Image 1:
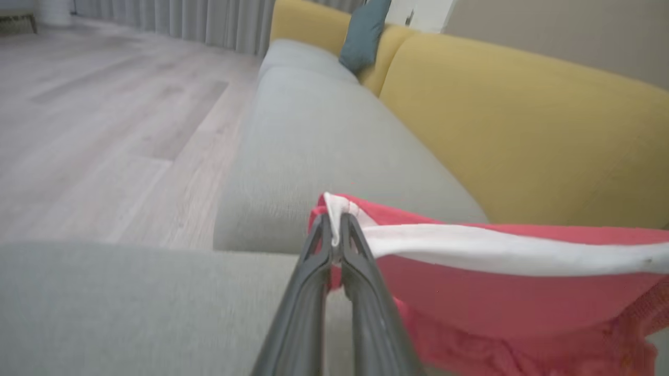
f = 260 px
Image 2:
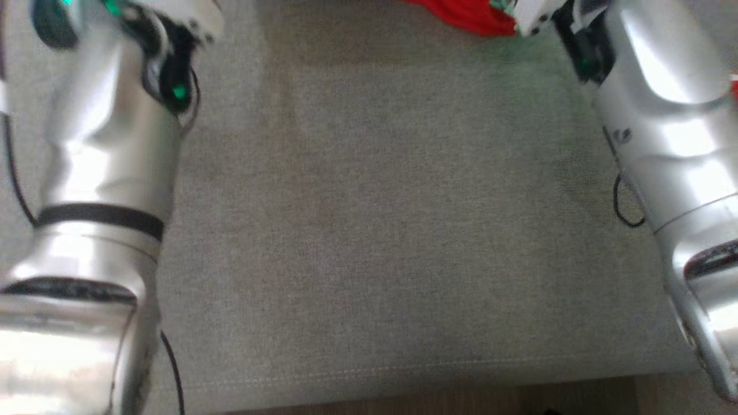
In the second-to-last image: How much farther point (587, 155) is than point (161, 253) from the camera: 18 centimetres.
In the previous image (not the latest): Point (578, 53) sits 73 centimetres from the camera.
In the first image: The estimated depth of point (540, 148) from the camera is 52 centimetres.
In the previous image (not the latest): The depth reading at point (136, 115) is 117 centimetres.
